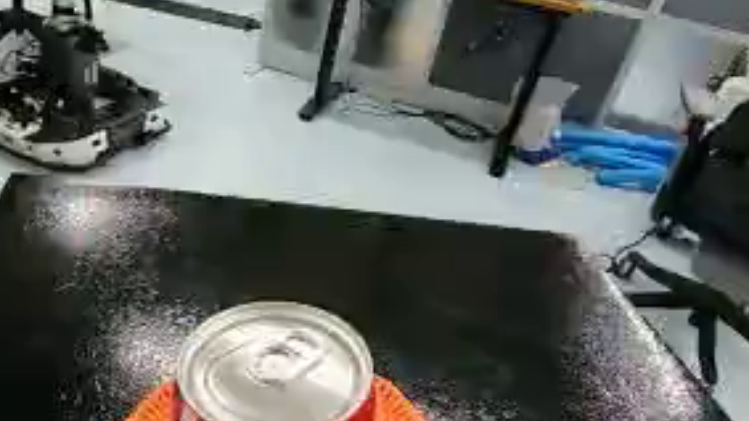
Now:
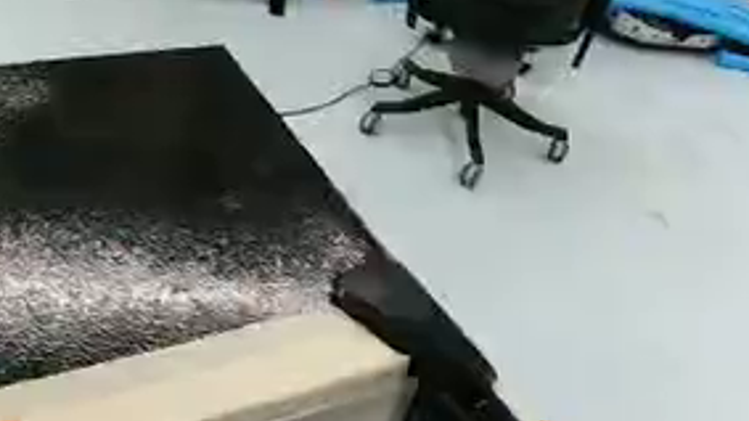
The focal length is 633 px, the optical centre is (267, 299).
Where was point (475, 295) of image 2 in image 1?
out of view
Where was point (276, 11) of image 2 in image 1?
[495, 173]
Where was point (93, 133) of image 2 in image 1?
[461, 312]
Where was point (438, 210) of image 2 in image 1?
out of view
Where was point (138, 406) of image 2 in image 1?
out of view
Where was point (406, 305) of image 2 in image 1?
out of view
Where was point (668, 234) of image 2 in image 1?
out of view
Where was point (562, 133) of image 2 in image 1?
out of view
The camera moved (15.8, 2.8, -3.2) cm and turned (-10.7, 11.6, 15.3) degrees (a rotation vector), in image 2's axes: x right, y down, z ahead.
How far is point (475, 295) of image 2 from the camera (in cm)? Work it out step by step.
In image 1: out of view, so can't triangulate
Estimated depth ≈ 157.6 cm
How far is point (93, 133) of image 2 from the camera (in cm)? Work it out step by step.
In image 1: (461, 312)
Lens distortion: small
Corrected for the turn = (461, 312) rotated by (10.7, -11.6, -15.3) degrees = (312, 161)
Disparity in x = 312 - 93 = 219 px
Pixels from centre = 312 - 267 = 45 px
Depth = (focal length * move right - pixels from centre * move ahead) / disparity = (633 * 15.8 - 45 * (-3.2)) / 219 = (10001.4 - (-144)) / 219 = 10145.4 / 219 = 46.3 cm
